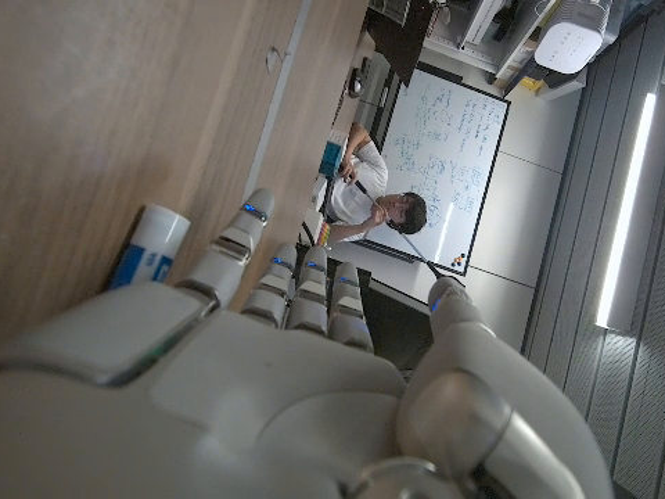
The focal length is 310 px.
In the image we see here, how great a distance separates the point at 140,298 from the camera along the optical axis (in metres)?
0.07

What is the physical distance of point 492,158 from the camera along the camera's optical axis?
1.99m

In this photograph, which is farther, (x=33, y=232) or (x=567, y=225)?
(x=567, y=225)

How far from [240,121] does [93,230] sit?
116 millimetres

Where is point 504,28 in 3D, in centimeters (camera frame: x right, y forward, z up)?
(120.7, 204.1, 142.1)

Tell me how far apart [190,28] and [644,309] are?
196.5cm

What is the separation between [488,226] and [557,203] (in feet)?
1.83

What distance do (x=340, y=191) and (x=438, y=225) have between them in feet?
2.59

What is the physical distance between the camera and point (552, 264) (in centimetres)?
202.8

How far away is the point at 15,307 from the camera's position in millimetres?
106

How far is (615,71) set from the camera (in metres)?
1.92

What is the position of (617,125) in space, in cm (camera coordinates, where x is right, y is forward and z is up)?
(182.1, 177.4, 73.3)

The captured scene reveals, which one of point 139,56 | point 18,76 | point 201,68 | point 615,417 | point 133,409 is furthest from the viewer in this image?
point 615,417

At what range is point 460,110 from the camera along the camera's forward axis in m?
2.01

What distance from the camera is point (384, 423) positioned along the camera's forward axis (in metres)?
0.06

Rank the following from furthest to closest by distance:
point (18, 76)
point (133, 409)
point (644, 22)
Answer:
point (644, 22) > point (18, 76) > point (133, 409)

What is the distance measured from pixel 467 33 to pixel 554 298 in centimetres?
177.6

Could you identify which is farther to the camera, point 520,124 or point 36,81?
point 520,124

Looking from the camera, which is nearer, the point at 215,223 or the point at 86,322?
the point at 86,322

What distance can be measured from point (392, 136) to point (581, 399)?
180.2 centimetres

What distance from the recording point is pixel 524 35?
1.77m

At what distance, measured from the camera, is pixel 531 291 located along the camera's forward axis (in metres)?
2.13

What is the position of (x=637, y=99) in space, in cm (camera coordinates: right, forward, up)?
(184.6, 166.5, 84.0)
